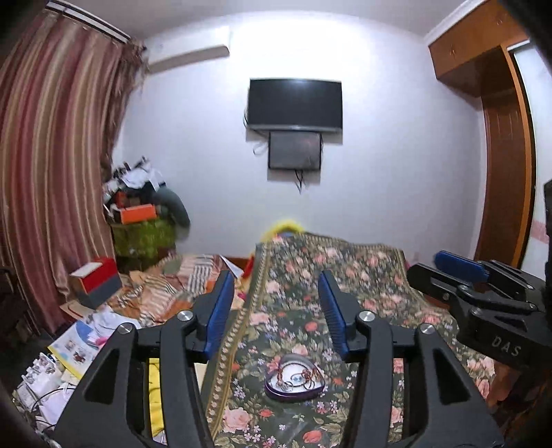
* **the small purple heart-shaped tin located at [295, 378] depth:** 29.4 cm
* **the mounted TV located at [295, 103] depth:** 143.9 cm
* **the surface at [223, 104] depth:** 153.5 cm
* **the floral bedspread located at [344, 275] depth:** 81.8 cm
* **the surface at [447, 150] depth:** 146.8 cm
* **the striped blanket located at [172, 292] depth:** 82.8 cm
